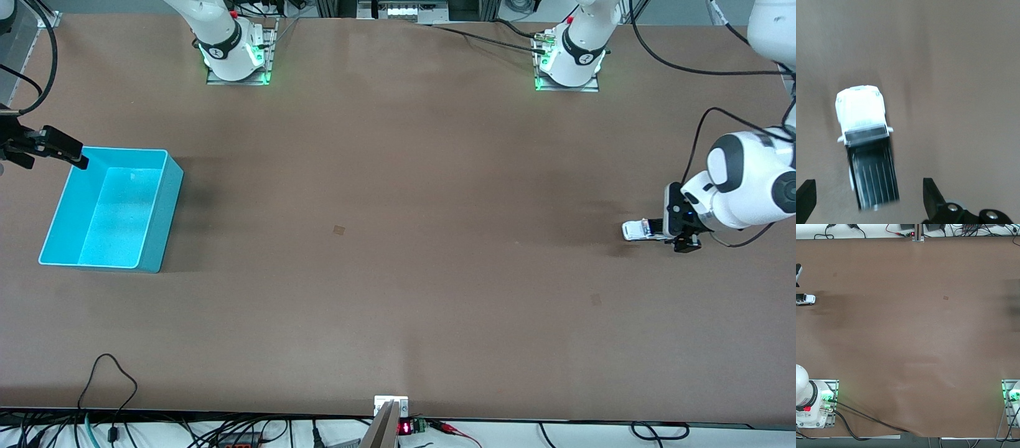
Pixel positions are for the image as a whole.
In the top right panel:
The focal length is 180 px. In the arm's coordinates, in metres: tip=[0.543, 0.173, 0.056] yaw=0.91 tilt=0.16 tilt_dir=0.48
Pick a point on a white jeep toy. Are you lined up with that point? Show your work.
White jeep toy: pixel (866, 153)
Where the gripper would land: (870, 181)
Error right in the image ≈ -0.002 m
Error up in the image ≈ 0.026 m
Image right, in the arm's axes = (cos(yaw), sin(yaw)) = (cos(0.91), sin(0.91)) = (0.614, 0.790)
Image up, in the arm's axes = (-sin(yaw), cos(yaw)) = (-0.790, 0.614)
Move = error right * image right + error up * image up = -0.002 * (0.614, 0.790) + 0.026 * (-0.790, 0.614) = (-0.022, 0.014) m
Target = tip + move = (0.543, 0.173) + (-0.022, 0.014) = (0.521, 0.187) m
Length of the move = sqrt((-0.022)^2 + 0.014^2) = 0.026 m
Lined up (within 0.02 m)? 0.026 >= 0.02, so no
